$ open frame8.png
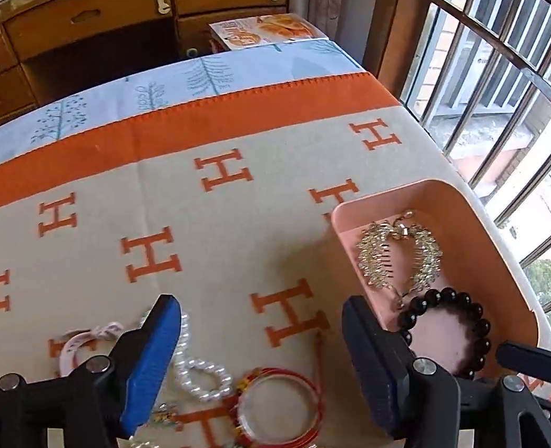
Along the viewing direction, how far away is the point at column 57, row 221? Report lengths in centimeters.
26.3 cm.

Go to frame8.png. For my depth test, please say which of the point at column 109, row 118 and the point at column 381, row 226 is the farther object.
The point at column 109, row 118.

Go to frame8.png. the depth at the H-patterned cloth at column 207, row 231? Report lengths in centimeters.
26.8 cm.

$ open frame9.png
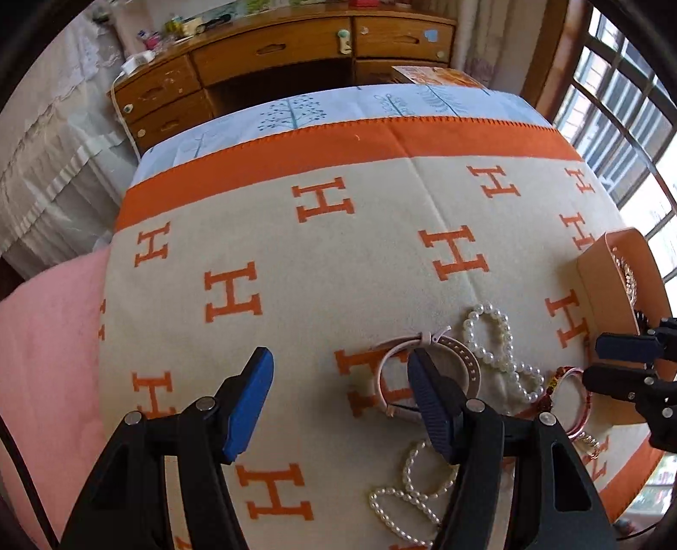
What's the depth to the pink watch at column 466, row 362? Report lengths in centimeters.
15.1 cm.

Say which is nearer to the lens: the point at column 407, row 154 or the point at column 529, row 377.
The point at column 529, row 377.

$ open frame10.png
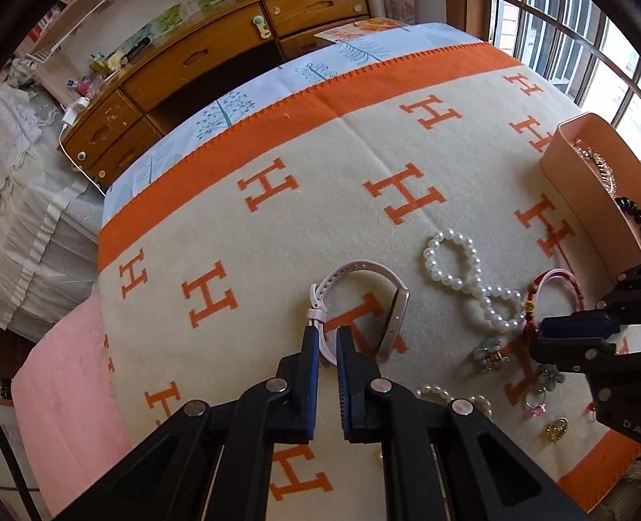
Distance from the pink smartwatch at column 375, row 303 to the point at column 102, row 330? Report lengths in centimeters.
29.7 cm.

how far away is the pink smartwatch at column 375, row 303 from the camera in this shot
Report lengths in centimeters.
16.5 cm.

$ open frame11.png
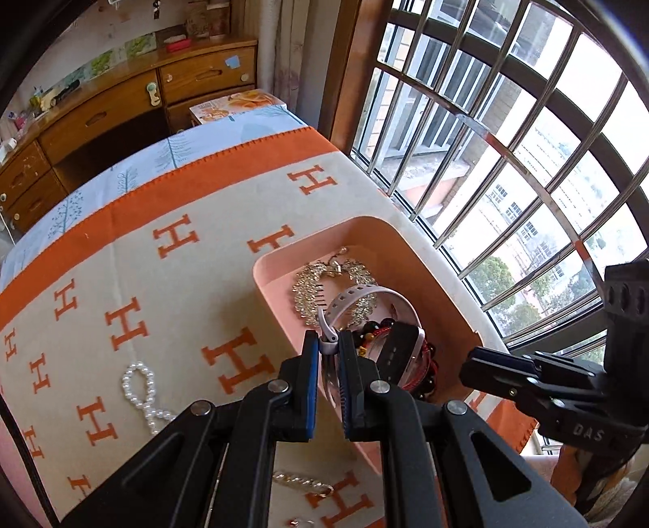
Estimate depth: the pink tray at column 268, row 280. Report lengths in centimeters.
21.2 cm.

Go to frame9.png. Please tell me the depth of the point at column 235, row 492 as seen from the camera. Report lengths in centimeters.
12.3 cm.

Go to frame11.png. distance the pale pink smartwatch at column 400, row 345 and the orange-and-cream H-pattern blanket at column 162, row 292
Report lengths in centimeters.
21.0 cm.

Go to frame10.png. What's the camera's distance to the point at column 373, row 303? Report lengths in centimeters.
16.5 cm.

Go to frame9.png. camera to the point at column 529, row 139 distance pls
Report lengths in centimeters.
25.6 cm.

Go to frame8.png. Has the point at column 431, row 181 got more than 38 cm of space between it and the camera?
Nope.

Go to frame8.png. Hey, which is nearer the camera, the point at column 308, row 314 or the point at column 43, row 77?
The point at column 308, row 314.

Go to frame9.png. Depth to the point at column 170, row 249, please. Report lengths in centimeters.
20.8 cm.

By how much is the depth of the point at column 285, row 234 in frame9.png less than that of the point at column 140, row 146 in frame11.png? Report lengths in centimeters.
42.7 cm.

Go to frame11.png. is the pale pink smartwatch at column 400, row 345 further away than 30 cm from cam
Nope.

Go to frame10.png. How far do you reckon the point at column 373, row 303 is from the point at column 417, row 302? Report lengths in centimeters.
2.9 cm.

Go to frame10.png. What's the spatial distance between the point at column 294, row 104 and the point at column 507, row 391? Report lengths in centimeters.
32.7 cm.

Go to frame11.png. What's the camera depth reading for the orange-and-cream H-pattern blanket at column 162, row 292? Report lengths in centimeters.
20.3 cm.

